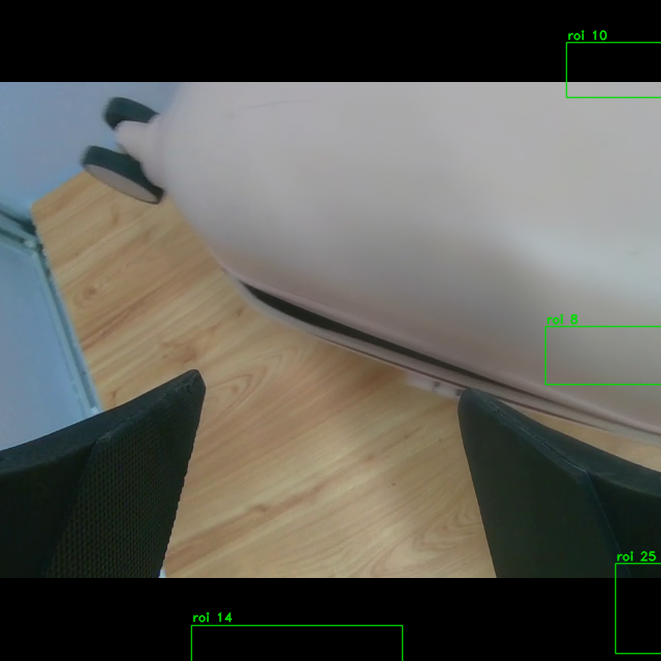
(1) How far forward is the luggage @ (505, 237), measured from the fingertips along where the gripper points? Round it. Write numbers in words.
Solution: Seven centimetres.
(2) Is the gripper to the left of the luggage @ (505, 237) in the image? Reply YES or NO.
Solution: YES.
